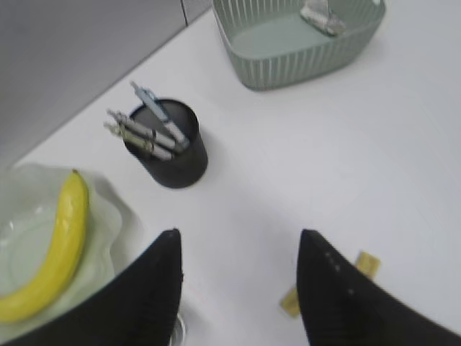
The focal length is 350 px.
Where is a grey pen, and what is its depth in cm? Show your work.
Position in the image: (157, 151)
Endpoints: (104, 122), (171, 158)
Span in the image = √((171 - 104)² + (158 - 122)²) = 76 px
Real span ≈ 7.4 cm
Depth = focal length × real span / span in the image = 350 × 7.4 / 76 = 34.1 cm
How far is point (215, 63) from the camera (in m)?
0.531
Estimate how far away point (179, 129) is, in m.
0.403
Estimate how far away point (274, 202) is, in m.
0.440
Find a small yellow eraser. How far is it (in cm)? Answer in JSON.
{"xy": [367, 263], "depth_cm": 39.5}
